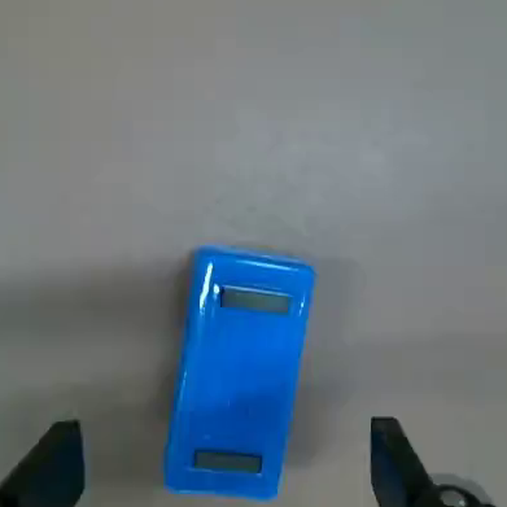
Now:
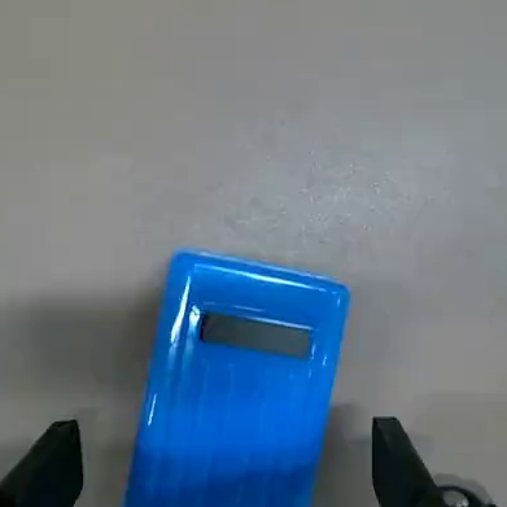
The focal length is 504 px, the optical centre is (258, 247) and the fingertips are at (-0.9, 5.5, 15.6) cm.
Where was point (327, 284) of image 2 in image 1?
[300, 266]
